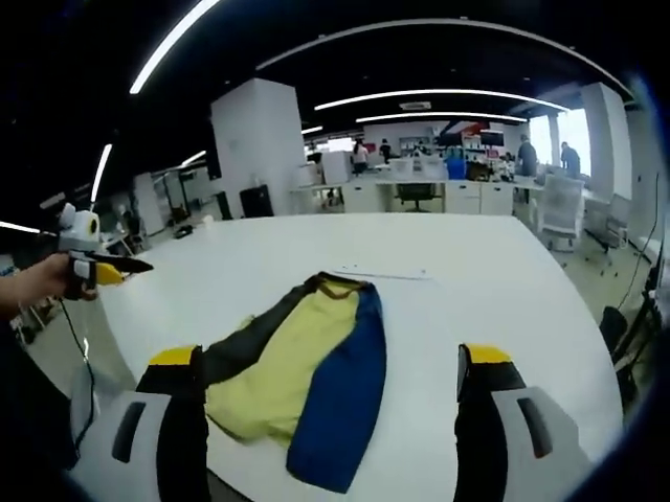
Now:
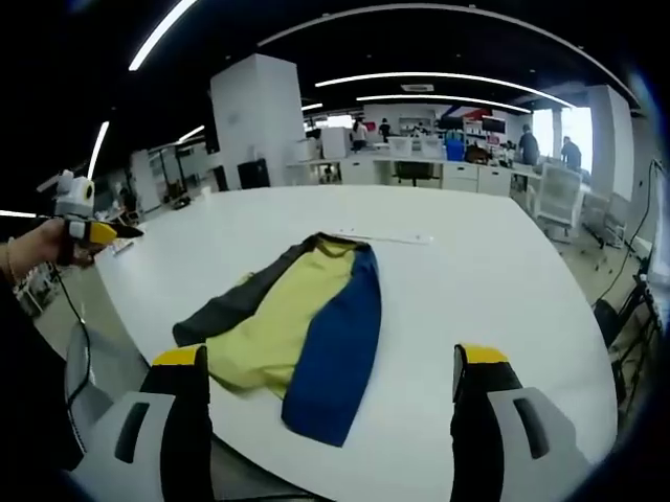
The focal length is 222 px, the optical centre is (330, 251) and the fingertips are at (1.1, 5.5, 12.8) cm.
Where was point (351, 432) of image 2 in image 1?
[356, 479]
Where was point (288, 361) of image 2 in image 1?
[292, 413]
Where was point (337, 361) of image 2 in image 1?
[341, 412]
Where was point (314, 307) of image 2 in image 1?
[318, 356]
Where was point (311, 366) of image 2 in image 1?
[315, 415]
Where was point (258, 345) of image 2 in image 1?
[261, 396]
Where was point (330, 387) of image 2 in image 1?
[334, 438]
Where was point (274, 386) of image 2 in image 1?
[279, 437]
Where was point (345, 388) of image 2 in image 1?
[350, 438]
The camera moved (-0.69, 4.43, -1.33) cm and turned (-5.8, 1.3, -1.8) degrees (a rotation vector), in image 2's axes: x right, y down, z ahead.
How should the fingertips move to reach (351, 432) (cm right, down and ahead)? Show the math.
Match in image 1: (356, 479)
Lens distortion: too large to triangulate
Depth ≈ 19.4 cm
Right of the camera ≈ 2.5 cm
Down from the camera ≈ 21.1 cm
Offset = (right, down, depth) - fingertips = (2.5, 21.1, 19.4) - (1.1, 5.5, 12.8) = (1.4, 15.6, 6.6) cm
Between the fingers? no
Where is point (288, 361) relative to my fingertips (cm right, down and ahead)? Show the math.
Match in image 1: (292, 413)
Lens distortion: too large to triangulate
Depth ≈ 28.0 cm
Right of the camera ≈ -5.9 cm
Down from the camera ≈ 15.4 cm
Offset = (right, down, depth) - fingertips = (-5.9, 15.4, 28.0) - (1.1, 5.5, 12.8) = (-7.0, 9.9, 15.2) cm
Between the fingers? no
